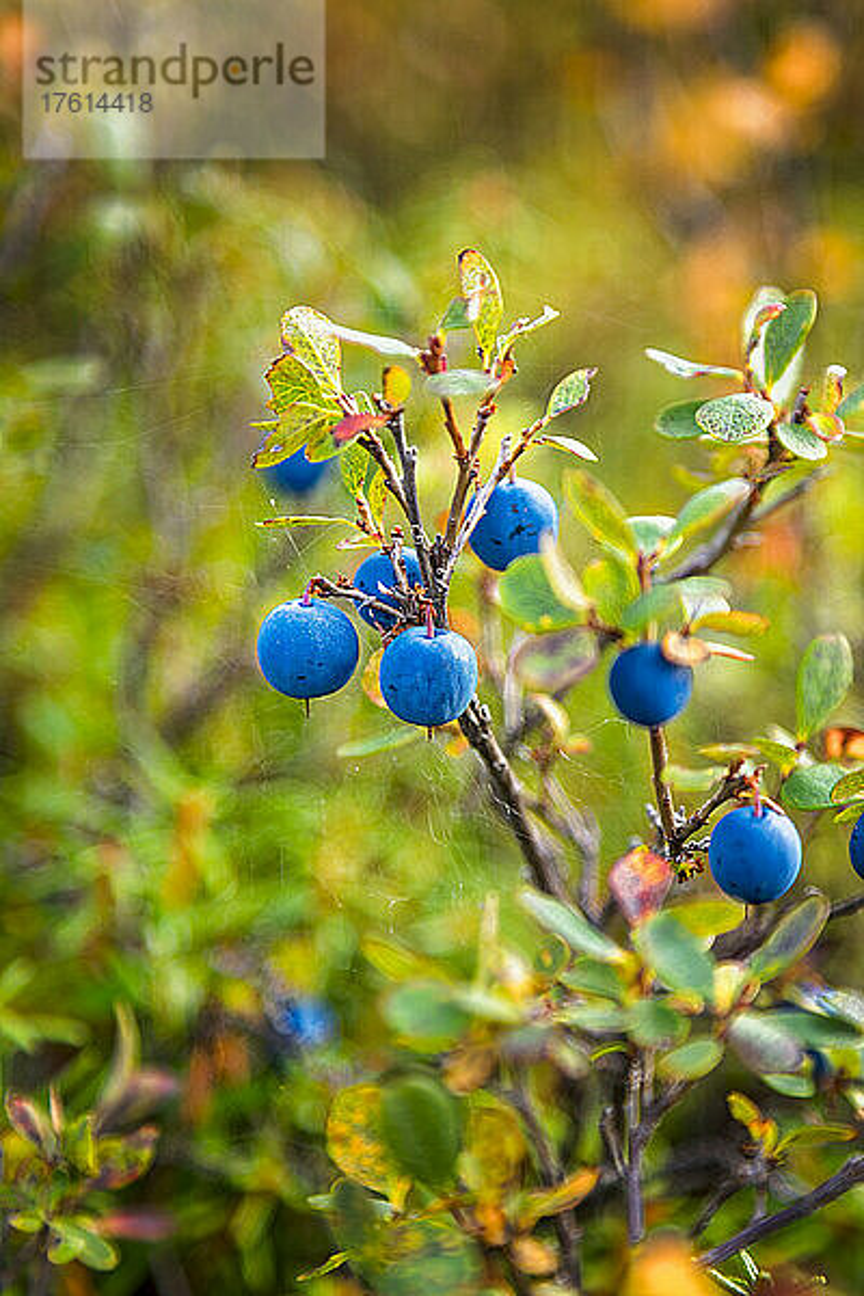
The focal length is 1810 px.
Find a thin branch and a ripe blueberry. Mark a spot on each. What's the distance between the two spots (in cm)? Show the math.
Thin branch: pixel (513, 802), depth ≈ 15.9 cm
Ripe blueberry: pixel (754, 854), depth ≈ 14.6 cm
Difference in the image plane ≈ 1.9 cm
Depth difference = 15.9 - 14.6 = 1.3 cm
Total distance = sqrt(difference in the image plane^2 + depth difference^2) = sqrt(1.9^2 + 1.3^2) = 2.3 cm
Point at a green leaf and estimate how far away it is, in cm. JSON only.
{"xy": [482, 299], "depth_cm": 14.6}
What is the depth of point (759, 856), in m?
0.146
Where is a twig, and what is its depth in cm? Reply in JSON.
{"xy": [549, 1182], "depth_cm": 17.1}
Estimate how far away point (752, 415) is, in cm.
15.1
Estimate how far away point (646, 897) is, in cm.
14.0
